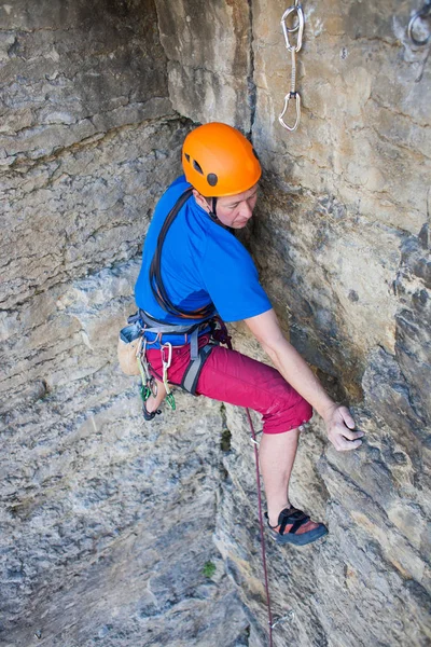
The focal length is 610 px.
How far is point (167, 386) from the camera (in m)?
3.033
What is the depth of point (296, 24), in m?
2.241
